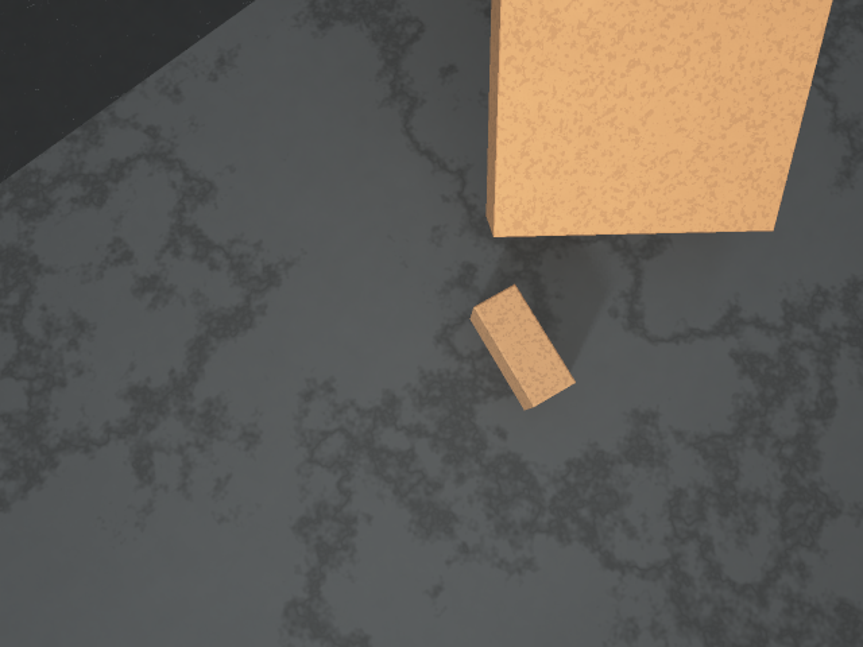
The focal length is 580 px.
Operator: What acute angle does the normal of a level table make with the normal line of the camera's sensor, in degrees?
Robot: around 12°
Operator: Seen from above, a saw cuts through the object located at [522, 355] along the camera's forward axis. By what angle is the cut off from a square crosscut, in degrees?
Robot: around 60°
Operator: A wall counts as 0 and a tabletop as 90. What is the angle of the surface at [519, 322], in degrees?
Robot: around 90°
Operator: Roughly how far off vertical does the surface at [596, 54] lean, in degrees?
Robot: around 52°
